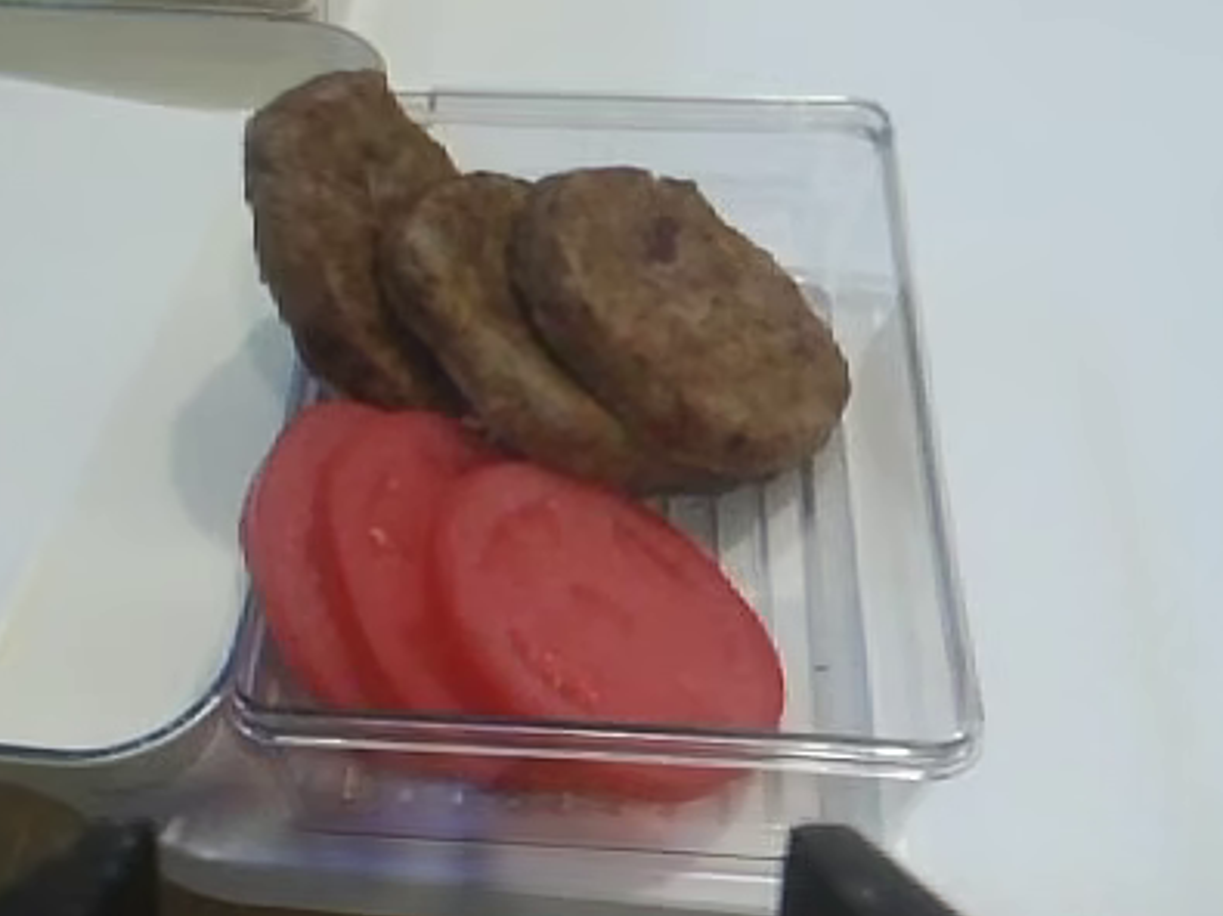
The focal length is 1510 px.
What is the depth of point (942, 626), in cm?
29.0
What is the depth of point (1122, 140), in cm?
44.1
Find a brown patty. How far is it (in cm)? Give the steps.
Location: (673, 317)
Opposite edges: (538, 182), (810, 453)
Span in the image = sqrt((810 - 538)^2 + (453 - 182)^2) = 384 px
Real span ≈ 8.5 cm
Depth = focal length * real span / span in the image = 1510 * 8.5 / 384 = 33.4 cm
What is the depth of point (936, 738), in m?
0.280
